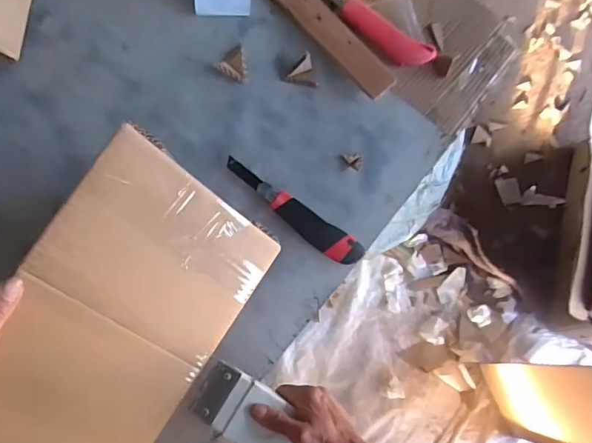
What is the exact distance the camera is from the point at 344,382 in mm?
1286

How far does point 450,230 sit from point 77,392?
1179mm

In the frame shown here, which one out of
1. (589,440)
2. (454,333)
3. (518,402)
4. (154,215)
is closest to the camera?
(154,215)

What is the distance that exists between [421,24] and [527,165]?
3.219 ft

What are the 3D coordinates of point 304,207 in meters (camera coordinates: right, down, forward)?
(0.009, -0.015, 0.633)

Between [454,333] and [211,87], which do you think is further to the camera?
[454,333]

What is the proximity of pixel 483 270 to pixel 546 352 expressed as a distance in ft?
0.910

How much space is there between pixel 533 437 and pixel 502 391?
0.128 m

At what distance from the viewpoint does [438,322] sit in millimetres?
1348

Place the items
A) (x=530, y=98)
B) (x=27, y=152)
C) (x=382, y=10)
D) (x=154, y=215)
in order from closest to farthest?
1. (x=154, y=215)
2. (x=27, y=152)
3. (x=382, y=10)
4. (x=530, y=98)

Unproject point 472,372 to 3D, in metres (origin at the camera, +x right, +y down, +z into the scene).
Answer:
(0.491, 0.430, 1.331)

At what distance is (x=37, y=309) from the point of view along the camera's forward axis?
0.450 m

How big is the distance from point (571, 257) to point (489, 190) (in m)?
0.321

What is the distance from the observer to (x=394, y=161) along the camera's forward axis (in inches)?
26.31

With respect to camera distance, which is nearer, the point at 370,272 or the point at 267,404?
the point at 267,404

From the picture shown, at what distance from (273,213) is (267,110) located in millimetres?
150

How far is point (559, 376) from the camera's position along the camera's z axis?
3.272 ft

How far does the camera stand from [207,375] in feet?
1.620

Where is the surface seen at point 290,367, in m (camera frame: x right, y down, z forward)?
(-0.018, 0.408, 1.267)

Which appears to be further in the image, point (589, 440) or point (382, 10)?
point (589, 440)

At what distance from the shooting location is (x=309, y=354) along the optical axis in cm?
129.1

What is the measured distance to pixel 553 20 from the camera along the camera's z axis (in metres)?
1.689

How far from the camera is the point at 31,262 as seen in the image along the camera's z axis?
0.402 meters
